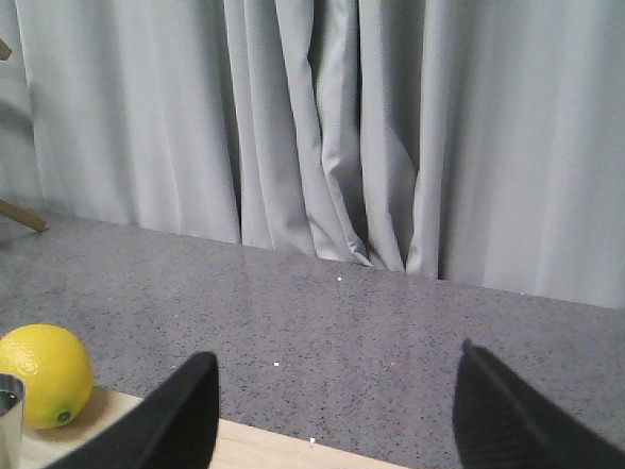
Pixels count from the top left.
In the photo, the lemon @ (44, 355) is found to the left of the gripper.
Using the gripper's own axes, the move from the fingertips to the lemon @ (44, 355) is 205 mm left, 129 mm down and 217 mm forward.
